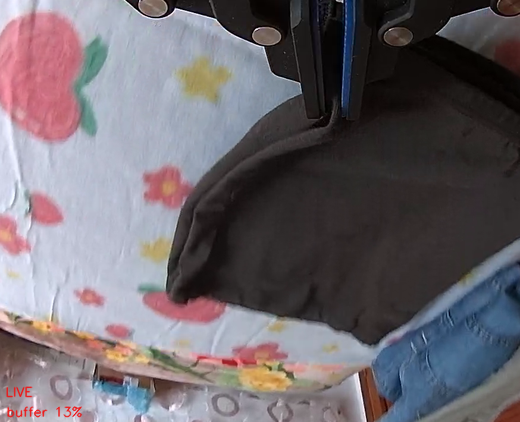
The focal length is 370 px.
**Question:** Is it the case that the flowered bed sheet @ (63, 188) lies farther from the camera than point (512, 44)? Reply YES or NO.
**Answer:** YES.

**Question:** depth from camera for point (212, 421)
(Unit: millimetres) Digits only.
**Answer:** 1763

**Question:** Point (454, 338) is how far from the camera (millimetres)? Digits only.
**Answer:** 293

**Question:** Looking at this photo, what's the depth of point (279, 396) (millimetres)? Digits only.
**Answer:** 1968

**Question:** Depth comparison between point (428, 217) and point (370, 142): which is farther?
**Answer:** point (428, 217)

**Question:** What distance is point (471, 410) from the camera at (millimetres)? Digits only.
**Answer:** 291

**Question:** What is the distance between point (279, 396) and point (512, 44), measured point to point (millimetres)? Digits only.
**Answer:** 2159

